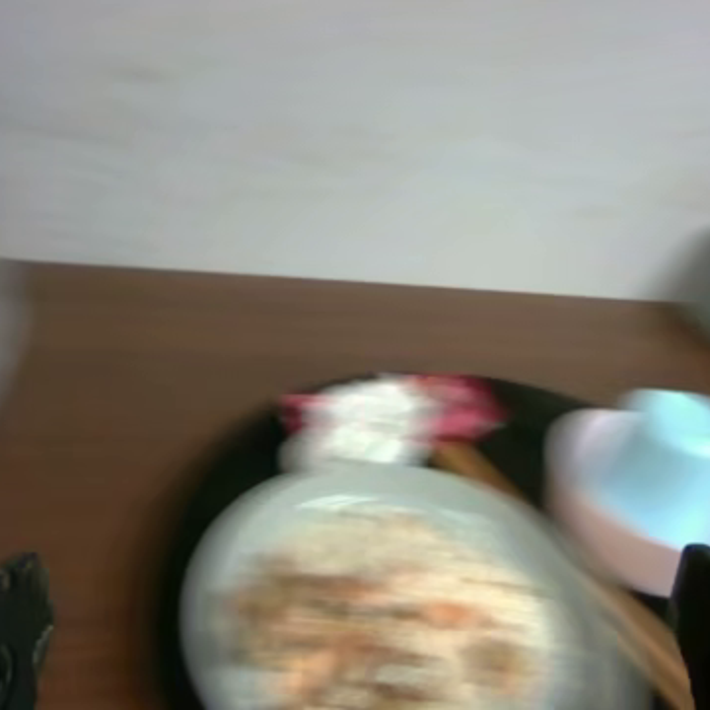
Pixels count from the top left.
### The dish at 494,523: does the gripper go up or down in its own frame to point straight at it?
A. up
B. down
B

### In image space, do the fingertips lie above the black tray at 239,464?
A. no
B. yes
A

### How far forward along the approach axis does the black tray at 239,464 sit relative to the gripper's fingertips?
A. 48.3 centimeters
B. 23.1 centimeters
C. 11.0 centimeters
B

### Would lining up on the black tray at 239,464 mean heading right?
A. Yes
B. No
B

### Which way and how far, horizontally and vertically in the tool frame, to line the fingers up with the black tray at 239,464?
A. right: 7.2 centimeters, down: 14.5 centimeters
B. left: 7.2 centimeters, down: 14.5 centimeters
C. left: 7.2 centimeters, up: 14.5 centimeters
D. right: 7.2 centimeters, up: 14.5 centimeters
B

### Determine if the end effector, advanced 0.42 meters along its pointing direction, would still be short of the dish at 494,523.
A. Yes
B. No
B

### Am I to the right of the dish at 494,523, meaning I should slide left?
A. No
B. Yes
A

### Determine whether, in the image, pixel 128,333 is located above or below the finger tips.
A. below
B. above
B

